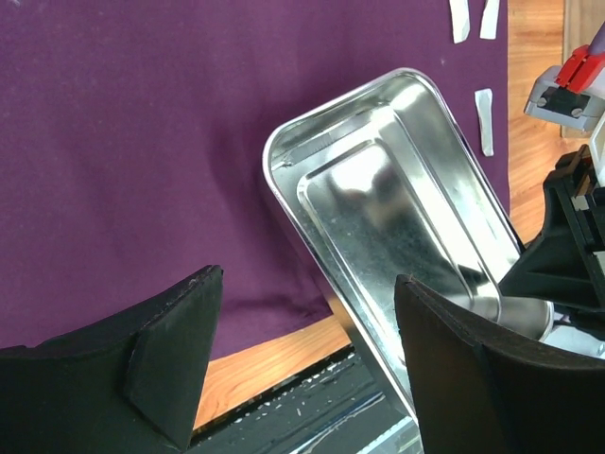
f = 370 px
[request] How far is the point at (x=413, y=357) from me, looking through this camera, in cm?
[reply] Along the camera's viewing axis, the point at (x=413, y=357) is 12 cm out.
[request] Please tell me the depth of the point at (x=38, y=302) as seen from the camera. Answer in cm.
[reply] The point at (x=38, y=302) appears at a camera distance of 22 cm.
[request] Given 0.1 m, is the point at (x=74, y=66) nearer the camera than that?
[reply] no
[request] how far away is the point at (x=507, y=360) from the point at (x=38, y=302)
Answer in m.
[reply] The point at (x=38, y=302) and the point at (x=507, y=360) are 0.25 m apart.
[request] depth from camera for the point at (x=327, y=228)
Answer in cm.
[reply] From the viewpoint of this photo, the point at (x=327, y=228) is 30 cm away.
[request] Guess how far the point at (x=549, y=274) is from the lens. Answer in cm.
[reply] In camera coordinates, the point at (x=549, y=274) has a depth of 27 cm.
